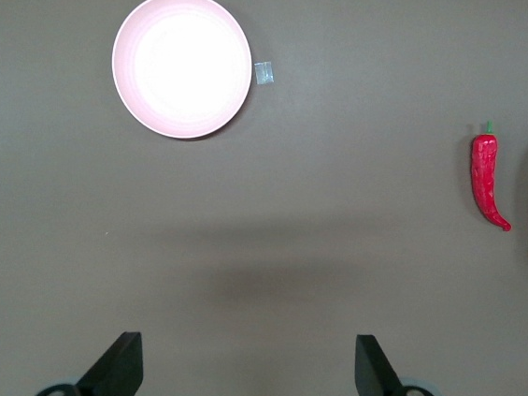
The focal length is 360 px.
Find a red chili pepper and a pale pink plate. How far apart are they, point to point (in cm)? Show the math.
Red chili pepper: at (485, 148), depth ~ 52.9 cm
Pale pink plate: at (181, 55), depth ~ 52.3 cm
Offset across the image ~ 46.5 cm
Depth offset = 52.9 - 52.3 = 0.6 cm
Total distance = sqrt(offset across the image**2 + depth offset**2) = sqrt(46.5**2 + 0.6**2) = 46.5 cm
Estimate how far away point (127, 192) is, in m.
0.566
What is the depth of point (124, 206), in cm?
57.0
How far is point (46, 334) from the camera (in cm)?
60.7
